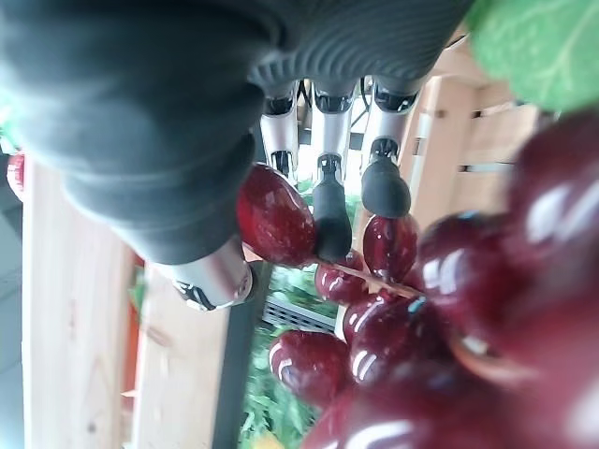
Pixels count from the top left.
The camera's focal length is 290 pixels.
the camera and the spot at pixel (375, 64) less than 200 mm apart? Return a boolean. True
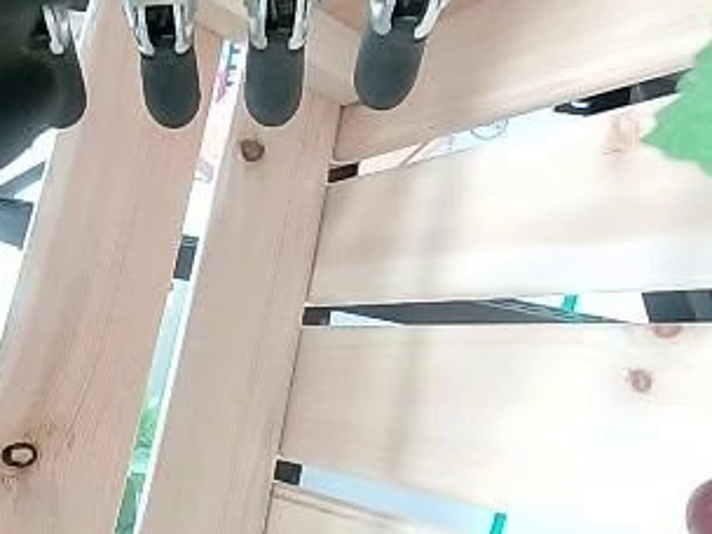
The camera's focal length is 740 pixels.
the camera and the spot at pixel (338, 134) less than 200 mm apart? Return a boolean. False
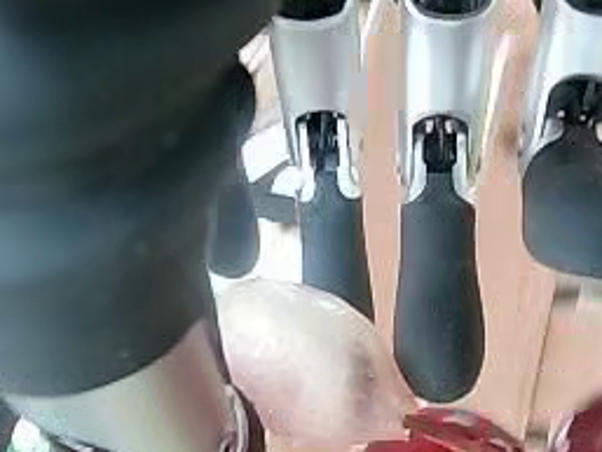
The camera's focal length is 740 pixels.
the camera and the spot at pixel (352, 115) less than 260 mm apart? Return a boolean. True
